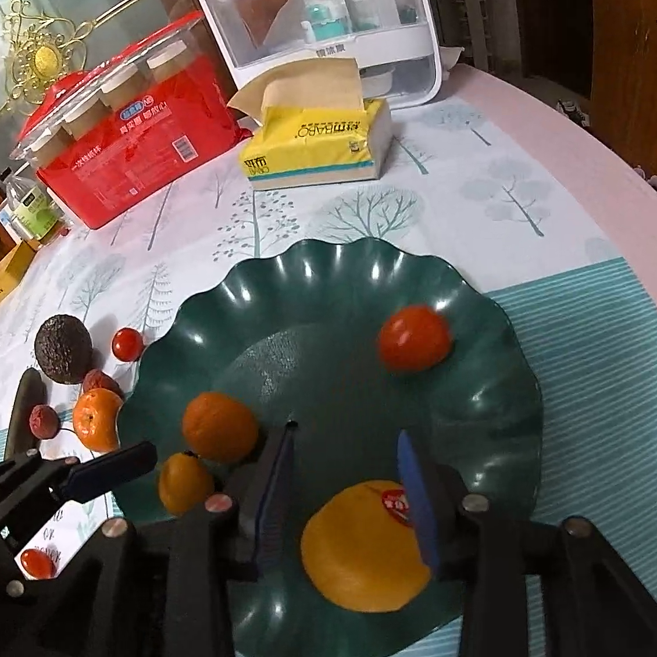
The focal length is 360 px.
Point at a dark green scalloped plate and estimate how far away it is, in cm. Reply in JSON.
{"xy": [321, 275], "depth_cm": 22.5}
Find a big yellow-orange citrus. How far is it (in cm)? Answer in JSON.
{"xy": [361, 554], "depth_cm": 10.7}
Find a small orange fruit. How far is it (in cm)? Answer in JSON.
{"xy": [184, 482], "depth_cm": 15.8}
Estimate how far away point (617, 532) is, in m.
0.116
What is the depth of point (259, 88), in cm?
25.9
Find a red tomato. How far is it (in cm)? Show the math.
Position in the image: (414, 339)
Endpoints: (378, 349), (449, 327)
Apparent size = √((449 - 378)² + (349 - 327)²) = 74 px
True size ≈ 3.7 cm
Distance from the camera = focal length × true size / apparent size = 360 × 3.7 / 74 = 18.0 cm
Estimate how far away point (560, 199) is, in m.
0.234
